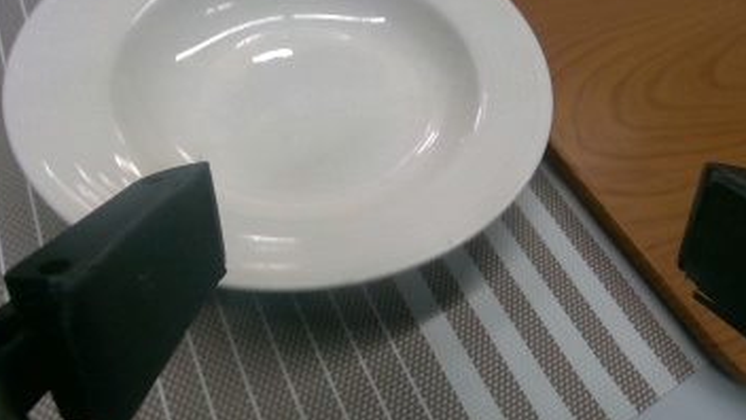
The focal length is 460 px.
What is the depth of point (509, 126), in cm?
19.2
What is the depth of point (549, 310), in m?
0.18
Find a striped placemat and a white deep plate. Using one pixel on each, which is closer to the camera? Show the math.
Striped placemat: pixel (397, 380), depth: about 16.3 cm
White deep plate: pixel (280, 115), depth: about 20.9 cm
Comparison: 16.3 < 20.9
Closer: striped placemat
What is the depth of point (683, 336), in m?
0.19
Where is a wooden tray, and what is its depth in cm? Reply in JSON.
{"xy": [691, 105], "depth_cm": 25.4}
